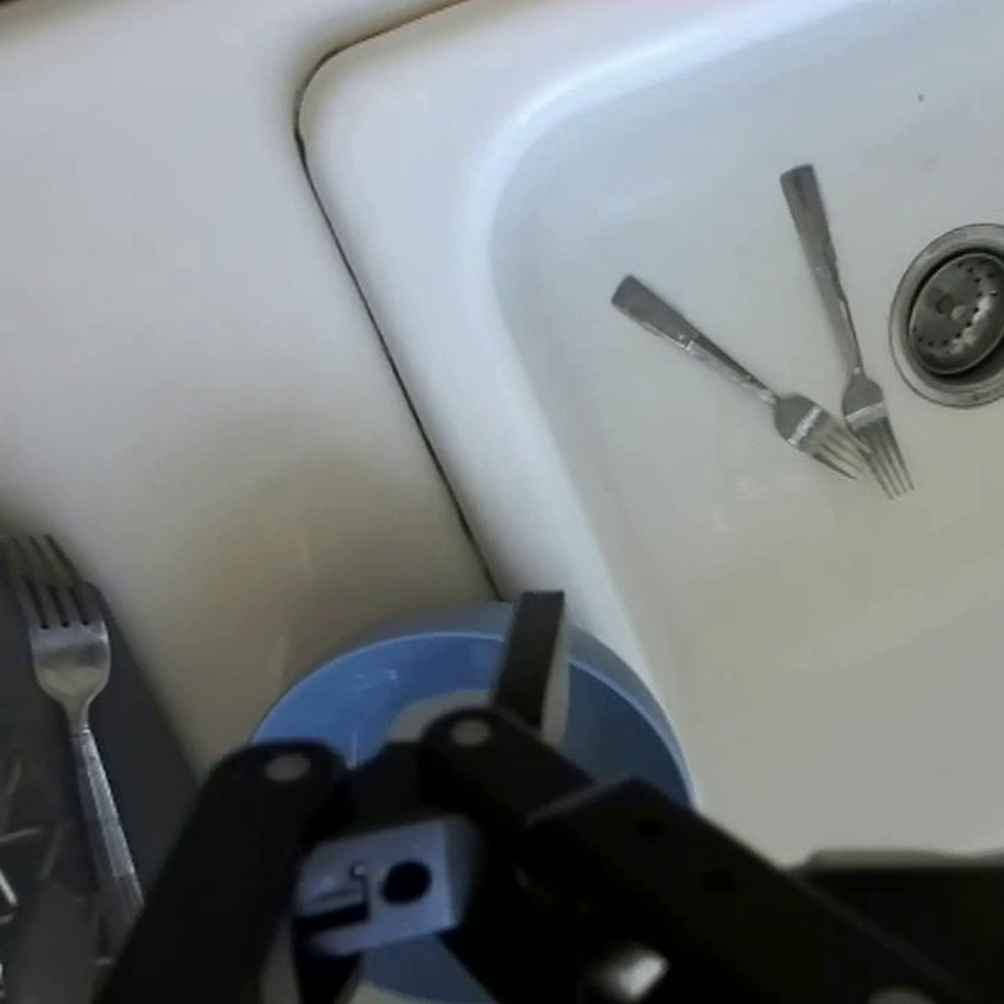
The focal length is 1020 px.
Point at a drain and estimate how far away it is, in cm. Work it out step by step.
Position in the image: (975, 314)
Opposite edges: (973, 226), (973, 406)
Apparent span = 406 - 226 = 180 px
True span ≈ 11.0 cm
Distance = focal length * true span / apparent span = 1020 * 11.0 / 180 = 62.3 cm
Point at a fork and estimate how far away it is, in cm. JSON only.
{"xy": [71, 663], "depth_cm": 37.7}
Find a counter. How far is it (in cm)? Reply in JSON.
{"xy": [77, 267], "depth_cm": 35.8}
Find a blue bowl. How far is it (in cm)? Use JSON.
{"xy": [354, 689], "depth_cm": 37.6}
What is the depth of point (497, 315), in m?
0.380
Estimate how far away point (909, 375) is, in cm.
63.3
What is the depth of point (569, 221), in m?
0.558
